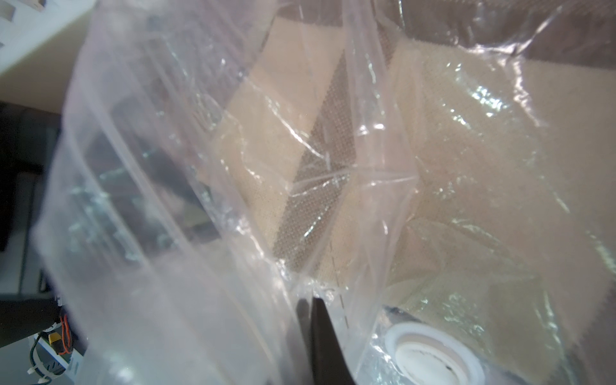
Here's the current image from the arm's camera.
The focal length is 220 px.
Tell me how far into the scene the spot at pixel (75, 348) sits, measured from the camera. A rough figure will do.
28 cm
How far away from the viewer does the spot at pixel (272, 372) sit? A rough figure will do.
20 cm
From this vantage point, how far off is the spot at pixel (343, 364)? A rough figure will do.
6 cm
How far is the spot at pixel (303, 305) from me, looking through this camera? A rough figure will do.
9 cm
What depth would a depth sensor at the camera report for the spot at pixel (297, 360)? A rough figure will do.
6 cm
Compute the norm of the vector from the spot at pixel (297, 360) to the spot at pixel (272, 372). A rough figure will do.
18 cm
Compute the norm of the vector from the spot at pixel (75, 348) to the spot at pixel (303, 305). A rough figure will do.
38 cm
